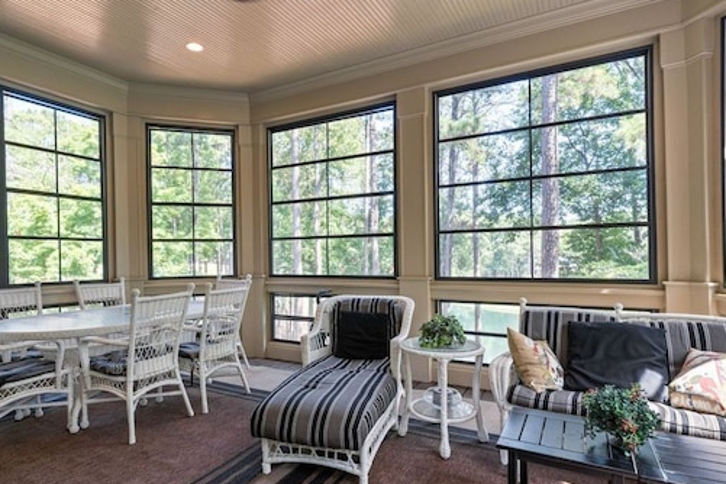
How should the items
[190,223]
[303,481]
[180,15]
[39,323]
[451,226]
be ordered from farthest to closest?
[190,223], [451,226], [180,15], [39,323], [303,481]

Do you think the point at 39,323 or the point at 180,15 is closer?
the point at 39,323

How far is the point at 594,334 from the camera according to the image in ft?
8.90

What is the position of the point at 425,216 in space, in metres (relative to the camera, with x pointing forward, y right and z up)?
(4.15, 0.62, 0.26)

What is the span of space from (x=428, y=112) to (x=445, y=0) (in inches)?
41.6

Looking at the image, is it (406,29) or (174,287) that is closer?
(406,29)

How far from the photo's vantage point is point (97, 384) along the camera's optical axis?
296 centimetres

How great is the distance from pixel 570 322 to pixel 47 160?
5046 mm

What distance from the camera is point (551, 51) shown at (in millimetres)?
3626

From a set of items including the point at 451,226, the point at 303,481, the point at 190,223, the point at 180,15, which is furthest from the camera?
the point at 190,223

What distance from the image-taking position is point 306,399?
2389 mm

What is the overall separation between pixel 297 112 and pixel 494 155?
2328 millimetres

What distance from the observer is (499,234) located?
3946mm

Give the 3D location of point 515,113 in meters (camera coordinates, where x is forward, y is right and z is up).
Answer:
(3.90, 1.42, 1.20)

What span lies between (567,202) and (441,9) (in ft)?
6.46

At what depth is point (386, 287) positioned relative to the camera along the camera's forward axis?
4.39 metres

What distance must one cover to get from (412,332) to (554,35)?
3008 mm

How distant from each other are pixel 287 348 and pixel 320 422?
2.82m

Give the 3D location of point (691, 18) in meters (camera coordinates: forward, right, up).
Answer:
(3.12, 2.41, 1.65)

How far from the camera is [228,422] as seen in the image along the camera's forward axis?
312 cm

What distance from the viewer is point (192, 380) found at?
13.2 feet

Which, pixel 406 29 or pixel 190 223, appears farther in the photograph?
pixel 190 223

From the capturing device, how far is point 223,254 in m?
5.13
